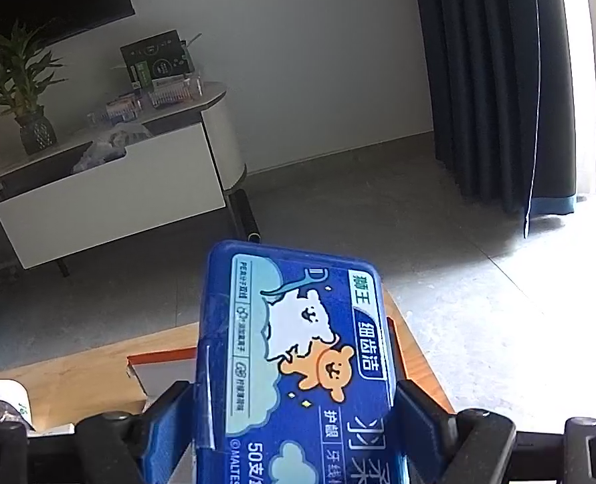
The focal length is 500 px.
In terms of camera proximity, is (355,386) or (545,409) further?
(545,409)

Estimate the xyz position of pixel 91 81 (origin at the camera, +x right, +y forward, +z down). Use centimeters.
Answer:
(-61.3, 135.8, -48.7)

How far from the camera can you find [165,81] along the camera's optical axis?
1.29m

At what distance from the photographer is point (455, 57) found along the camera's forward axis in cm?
118.6

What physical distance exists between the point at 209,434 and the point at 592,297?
1.01 metres

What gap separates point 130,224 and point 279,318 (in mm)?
1110

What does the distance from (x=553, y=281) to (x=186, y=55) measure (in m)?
1.11

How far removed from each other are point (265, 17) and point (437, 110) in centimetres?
58.6

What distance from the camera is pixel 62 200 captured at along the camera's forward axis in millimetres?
1085

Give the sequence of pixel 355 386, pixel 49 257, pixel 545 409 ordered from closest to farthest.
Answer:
1. pixel 355 386
2. pixel 545 409
3. pixel 49 257

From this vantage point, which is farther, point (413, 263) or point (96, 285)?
point (96, 285)

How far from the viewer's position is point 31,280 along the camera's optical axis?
4.758 ft

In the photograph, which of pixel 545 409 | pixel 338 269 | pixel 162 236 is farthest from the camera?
pixel 162 236

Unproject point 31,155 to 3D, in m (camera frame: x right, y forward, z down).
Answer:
(-0.717, 1.201, -0.243)

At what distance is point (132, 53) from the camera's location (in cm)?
130.4

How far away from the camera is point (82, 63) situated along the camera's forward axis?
1.33m

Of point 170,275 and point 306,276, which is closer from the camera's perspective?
point 306,276

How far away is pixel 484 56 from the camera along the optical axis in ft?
3.55

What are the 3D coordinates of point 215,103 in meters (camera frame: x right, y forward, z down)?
(-0.205, 1.213, -0.350)

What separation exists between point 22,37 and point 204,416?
1352 millimetres

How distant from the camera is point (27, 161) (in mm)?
1164

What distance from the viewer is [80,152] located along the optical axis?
115.3 cm

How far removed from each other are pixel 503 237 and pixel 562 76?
41.2cm
